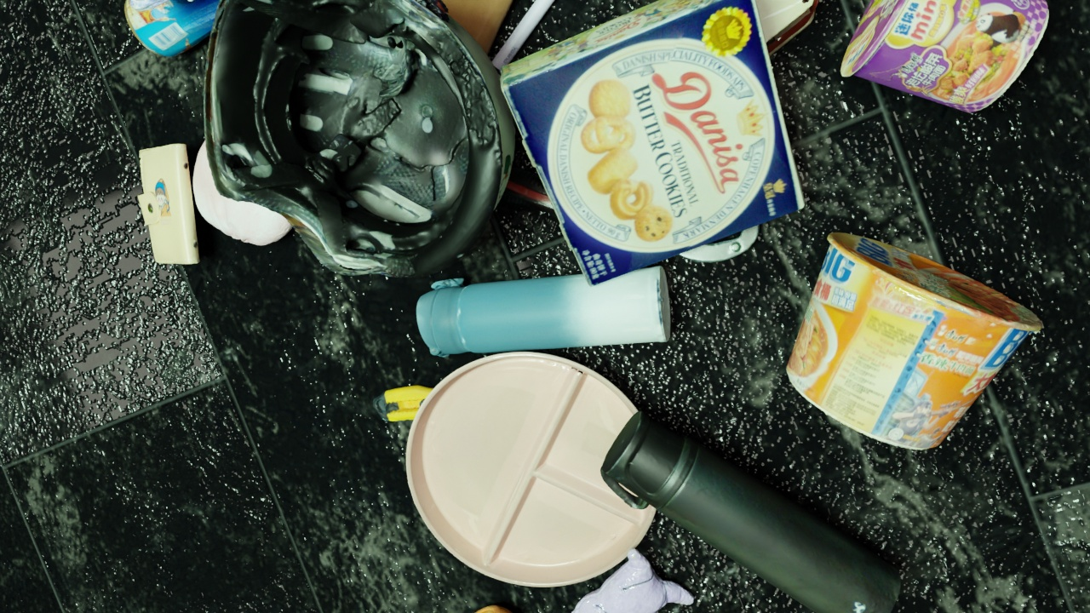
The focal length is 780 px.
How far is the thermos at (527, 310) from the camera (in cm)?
67.7
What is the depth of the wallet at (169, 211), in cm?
77.2
